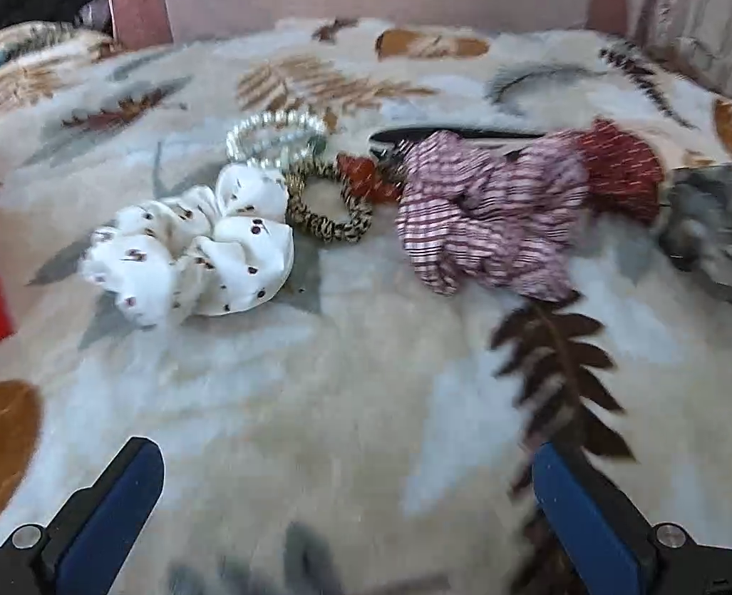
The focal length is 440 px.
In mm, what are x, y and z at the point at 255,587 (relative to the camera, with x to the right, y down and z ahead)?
(-32, 85, 105)

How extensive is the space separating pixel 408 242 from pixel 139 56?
1.489ft

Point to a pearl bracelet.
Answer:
(274, 140)

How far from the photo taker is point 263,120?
0.920 feet

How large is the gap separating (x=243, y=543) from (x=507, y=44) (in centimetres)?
55.0

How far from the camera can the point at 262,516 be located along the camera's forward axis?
120 millimetres

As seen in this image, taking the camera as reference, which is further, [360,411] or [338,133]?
[338,133]

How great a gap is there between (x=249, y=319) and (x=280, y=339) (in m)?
0.017

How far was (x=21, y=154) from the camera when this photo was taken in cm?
26.9

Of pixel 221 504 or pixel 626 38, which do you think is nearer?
pixel 221 504

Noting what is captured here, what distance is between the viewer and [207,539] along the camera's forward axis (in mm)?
113

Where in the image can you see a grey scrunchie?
[723, 237]

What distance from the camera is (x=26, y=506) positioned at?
10.7cm

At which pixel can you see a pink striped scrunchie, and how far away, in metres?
(488, 215), 0.177 metres

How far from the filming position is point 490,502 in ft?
0.416

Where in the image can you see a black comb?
(460, 135)

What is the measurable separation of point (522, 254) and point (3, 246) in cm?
28.6

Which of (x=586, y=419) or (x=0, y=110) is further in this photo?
(x=0, y=110)

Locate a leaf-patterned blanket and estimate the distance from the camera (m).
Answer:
(324,379), 0.157 m

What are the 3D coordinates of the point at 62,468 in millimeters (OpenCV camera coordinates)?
(-108, 60, 120)

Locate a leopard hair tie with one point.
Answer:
[328,208]

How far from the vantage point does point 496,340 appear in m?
0.173

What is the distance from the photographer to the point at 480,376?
0.161m
